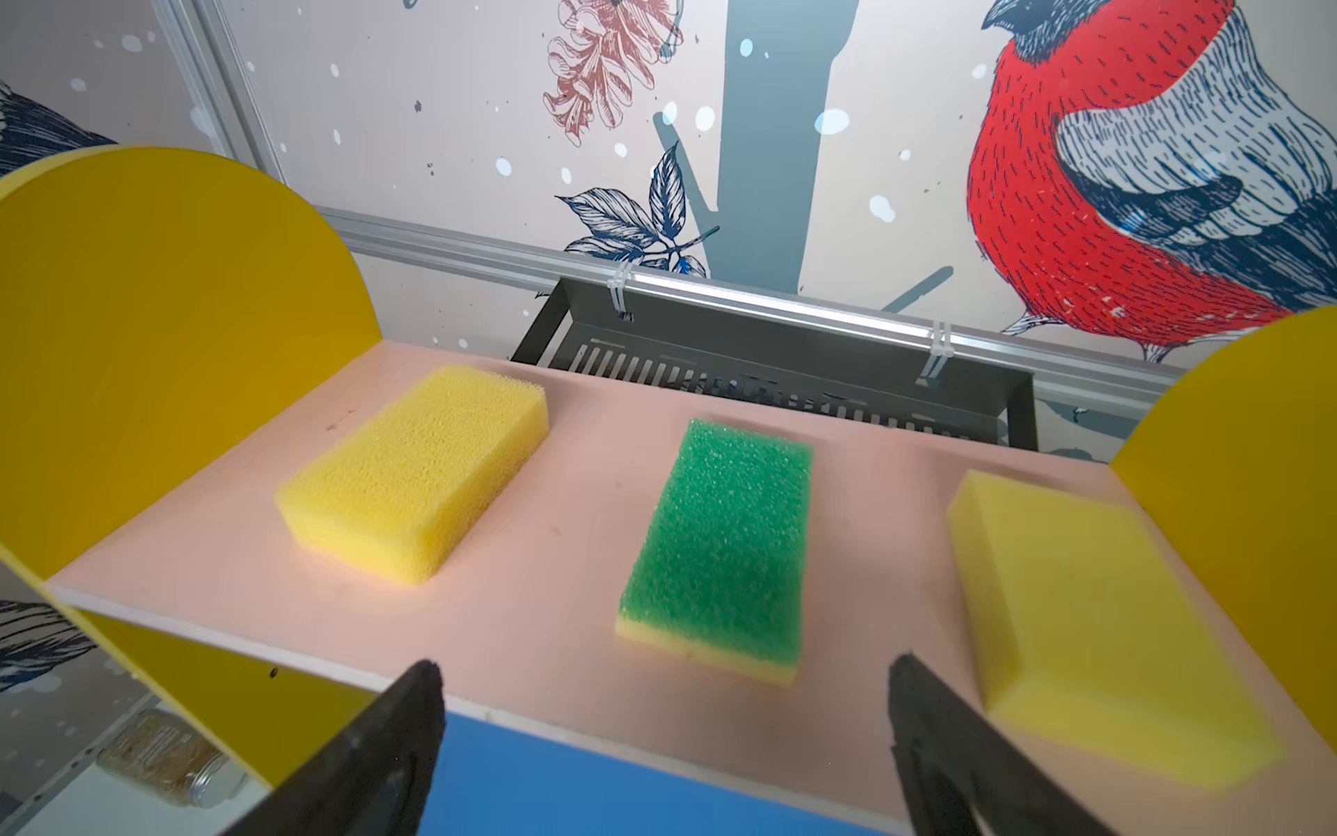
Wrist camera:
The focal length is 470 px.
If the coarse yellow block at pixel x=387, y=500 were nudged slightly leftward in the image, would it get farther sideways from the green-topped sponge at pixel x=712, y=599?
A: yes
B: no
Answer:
A
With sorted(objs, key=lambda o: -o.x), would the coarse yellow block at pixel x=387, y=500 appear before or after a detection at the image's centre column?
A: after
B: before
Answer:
A
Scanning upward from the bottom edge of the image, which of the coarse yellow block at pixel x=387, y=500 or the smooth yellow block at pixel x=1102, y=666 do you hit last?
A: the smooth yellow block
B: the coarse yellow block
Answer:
B
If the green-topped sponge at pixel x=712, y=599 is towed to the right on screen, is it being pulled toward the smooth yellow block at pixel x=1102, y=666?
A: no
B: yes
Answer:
B
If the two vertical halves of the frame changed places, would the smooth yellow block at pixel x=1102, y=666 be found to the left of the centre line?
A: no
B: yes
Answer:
B
